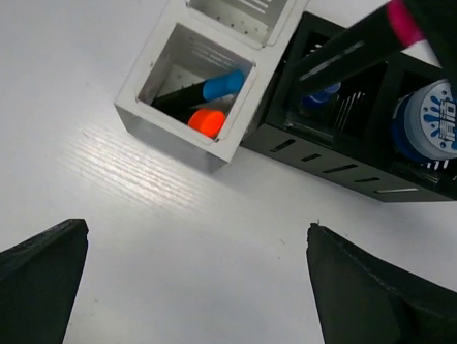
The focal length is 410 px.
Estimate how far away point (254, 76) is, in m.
0.34
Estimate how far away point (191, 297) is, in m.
0.45
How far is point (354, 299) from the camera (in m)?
0.10
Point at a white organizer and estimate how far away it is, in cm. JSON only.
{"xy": [239, 0], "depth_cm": 43.5}
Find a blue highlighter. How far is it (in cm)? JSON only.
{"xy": [201, 93], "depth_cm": 37.9}
